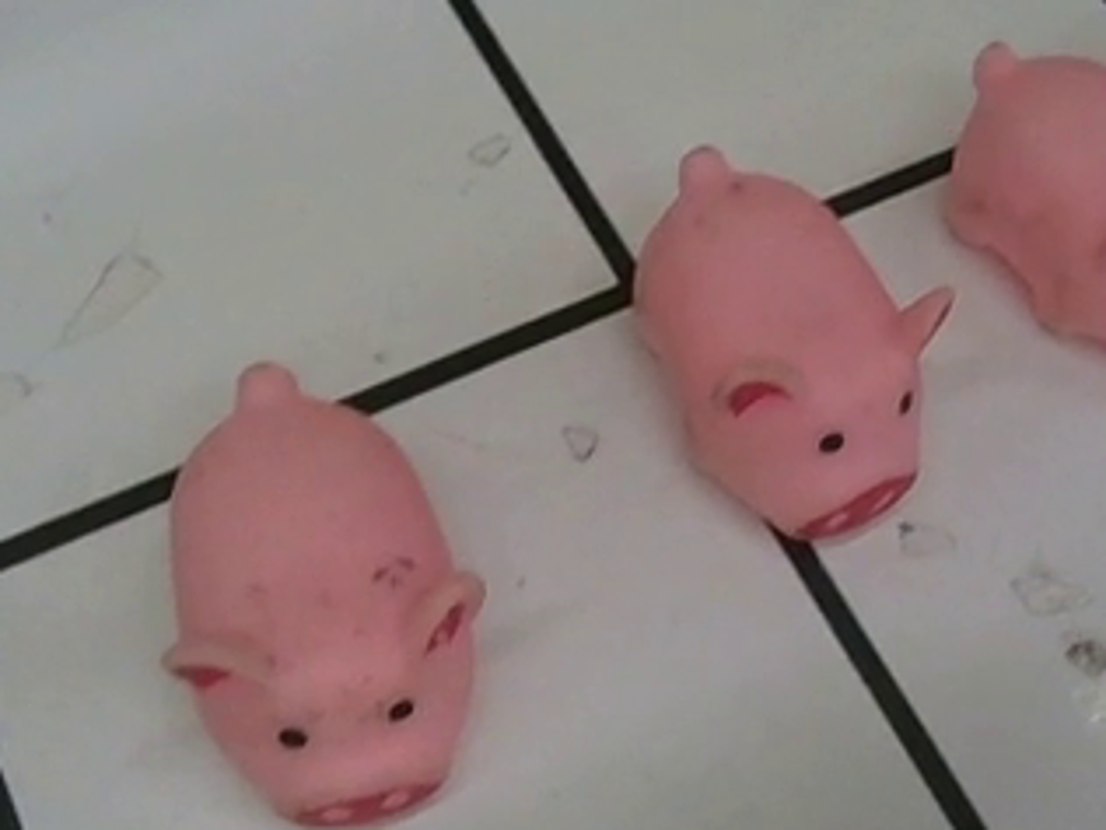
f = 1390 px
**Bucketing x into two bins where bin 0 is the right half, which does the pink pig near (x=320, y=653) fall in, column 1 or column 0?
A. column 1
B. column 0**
A. column 1

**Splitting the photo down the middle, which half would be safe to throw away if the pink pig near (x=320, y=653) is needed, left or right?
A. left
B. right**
B. right

